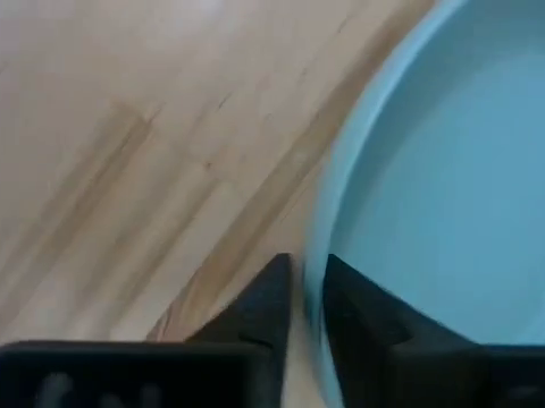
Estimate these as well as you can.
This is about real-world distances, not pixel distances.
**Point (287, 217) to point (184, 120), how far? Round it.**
Close to 4 cm.

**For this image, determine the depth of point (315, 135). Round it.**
Looks like 11 cm.

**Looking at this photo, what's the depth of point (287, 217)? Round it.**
It's about 11 cm away.

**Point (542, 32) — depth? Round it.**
Depth: 12 cm.

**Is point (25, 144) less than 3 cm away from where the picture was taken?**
No

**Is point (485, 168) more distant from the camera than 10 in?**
No

